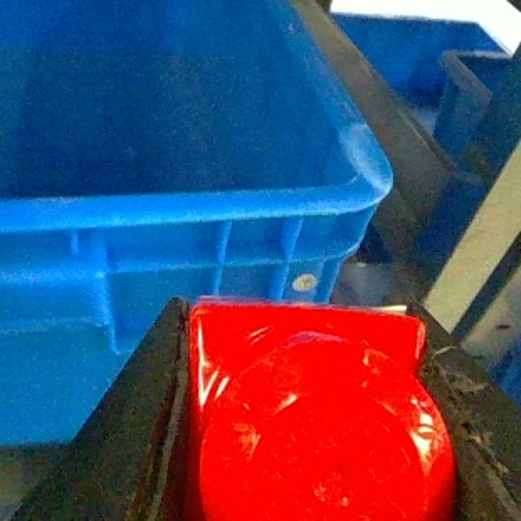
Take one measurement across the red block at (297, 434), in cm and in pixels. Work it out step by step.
Actual size ~ 2.8 cm
Edges: (189, 431), (449, 440)
Size in pixels = sqrt((449 - 189)**2 + (440 - 431)**2) = 260 px
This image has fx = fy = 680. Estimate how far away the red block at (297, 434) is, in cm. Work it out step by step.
Distance from the camera = focal length * actual size / size in pixels = 680 * 2.8 / 260 = 7.3 cm
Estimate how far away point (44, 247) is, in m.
0.22
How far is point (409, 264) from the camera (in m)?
0.48
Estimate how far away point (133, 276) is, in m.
0.24
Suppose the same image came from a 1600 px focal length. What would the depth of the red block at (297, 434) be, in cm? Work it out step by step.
Distance from the camera = focal length * actual size / size in pixels = 1600 * 2.8 / 260 = 17.2 cm
